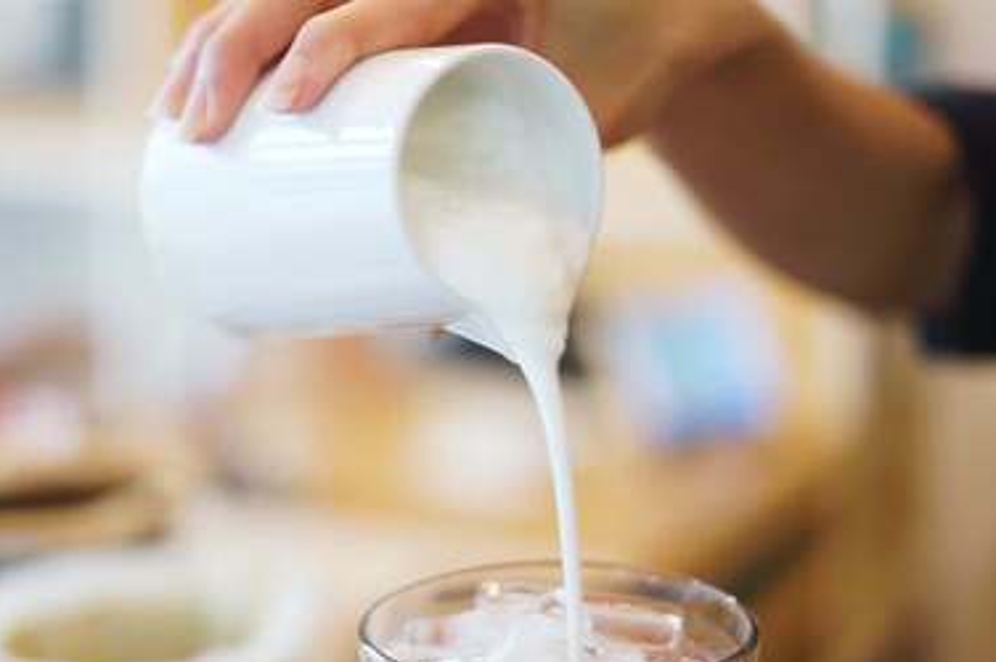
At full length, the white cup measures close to 9.4 centimeters.
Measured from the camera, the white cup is 57.0 centimeters away.
